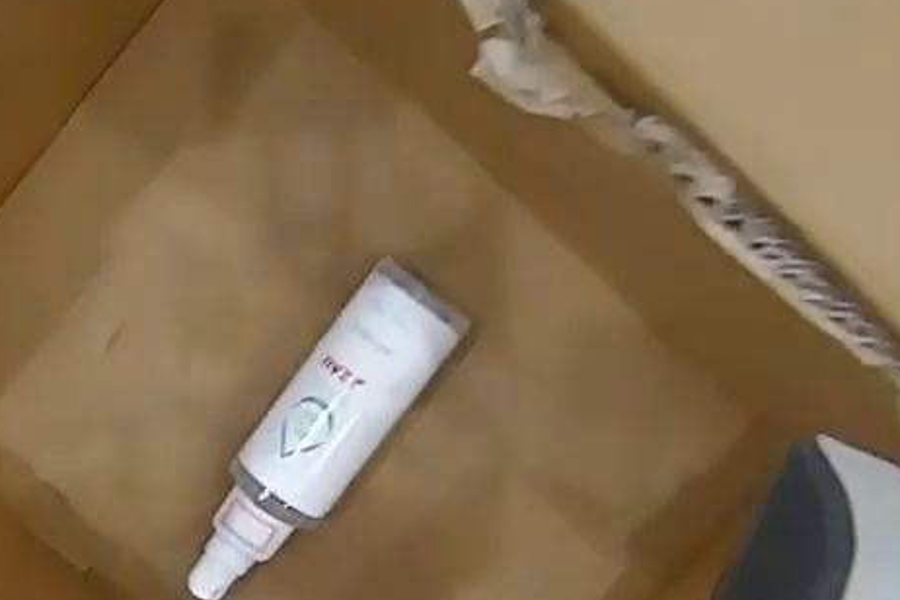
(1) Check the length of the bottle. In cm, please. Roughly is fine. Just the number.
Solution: 14
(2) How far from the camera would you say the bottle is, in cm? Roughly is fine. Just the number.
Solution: 32
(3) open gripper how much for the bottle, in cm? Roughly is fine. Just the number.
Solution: 4
